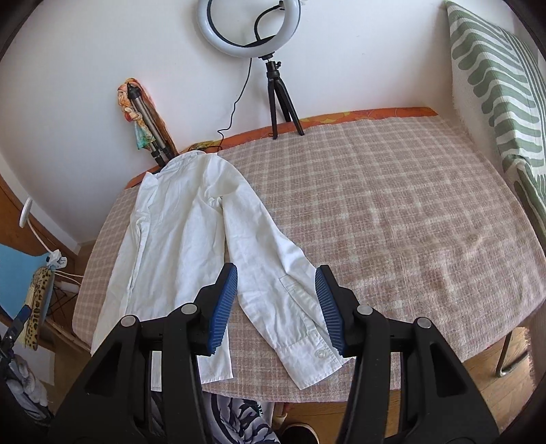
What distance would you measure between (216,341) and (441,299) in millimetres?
279

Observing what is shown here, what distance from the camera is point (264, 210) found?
0.338 m

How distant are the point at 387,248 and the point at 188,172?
0.500 m

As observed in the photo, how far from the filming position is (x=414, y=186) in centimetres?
31.6

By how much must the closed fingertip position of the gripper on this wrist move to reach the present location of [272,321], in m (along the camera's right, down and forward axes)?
(-0.004, 0.102, 0.122)

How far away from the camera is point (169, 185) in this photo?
20.40 inches

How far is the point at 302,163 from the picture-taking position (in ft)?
1.420

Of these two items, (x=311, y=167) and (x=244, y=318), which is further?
(x=311, y=167)

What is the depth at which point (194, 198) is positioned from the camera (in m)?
0.428

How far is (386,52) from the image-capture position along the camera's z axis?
1.259 feet

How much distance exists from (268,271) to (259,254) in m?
0.031

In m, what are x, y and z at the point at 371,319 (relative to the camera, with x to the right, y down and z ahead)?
(0.037, 0.040, 0.067)

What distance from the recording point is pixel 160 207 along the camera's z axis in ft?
1.584

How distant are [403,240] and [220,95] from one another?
1.853 ft

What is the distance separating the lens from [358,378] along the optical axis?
4.4cm

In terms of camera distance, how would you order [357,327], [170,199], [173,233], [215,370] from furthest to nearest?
[170,199], [173,233], [215,370], [357,327]

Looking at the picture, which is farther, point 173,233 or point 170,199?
point 170,199

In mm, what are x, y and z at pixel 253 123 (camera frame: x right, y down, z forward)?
(-62, -277, 592)

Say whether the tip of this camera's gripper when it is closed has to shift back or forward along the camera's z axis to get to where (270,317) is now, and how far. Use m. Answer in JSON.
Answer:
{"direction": "forward", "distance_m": 0.126}

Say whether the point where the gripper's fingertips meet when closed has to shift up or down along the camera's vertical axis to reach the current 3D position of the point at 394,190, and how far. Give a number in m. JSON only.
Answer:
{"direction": "up", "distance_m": 0.081}

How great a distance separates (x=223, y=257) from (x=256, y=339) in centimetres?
14.6

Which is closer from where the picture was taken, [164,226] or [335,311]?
[335,311]

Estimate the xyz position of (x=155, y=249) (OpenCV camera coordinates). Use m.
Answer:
(-0.252, 0.072, 0.391)

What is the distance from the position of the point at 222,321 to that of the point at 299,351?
191 mm

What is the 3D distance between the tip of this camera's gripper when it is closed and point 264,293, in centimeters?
16.6

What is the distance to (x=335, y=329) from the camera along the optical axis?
0.239 feet

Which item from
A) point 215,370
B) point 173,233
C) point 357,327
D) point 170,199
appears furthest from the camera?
point 170,199
